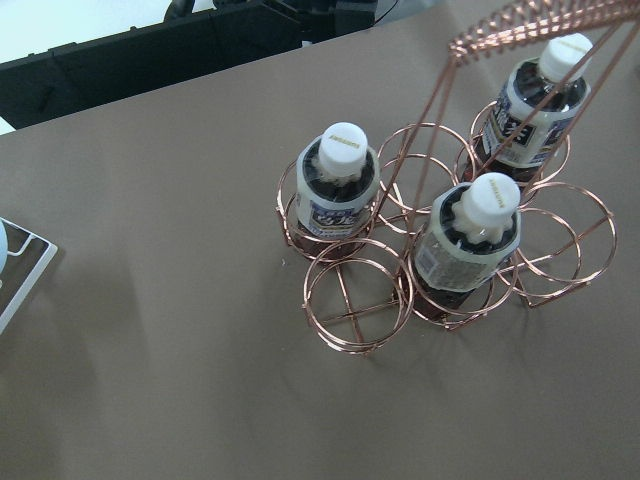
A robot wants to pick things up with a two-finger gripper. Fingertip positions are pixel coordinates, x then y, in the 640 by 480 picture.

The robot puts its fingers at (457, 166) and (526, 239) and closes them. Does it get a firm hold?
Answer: Yes

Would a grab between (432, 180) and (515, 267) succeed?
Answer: Yes

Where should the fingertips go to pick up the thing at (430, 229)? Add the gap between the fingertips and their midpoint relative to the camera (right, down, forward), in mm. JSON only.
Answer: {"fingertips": [[464, 152], [511, 275]], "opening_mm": 90, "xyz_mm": [109, -21, 307]}

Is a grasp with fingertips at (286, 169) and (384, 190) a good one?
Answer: Yes

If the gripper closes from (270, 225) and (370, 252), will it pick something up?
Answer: No

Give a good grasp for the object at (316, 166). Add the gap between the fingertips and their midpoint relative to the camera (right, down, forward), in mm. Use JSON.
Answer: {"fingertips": [[287, 185], [372, 128]], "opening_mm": 73, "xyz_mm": [7, -60, 323]}

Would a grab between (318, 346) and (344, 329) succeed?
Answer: Yes

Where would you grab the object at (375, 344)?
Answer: [[324, 355], [339, 327]]

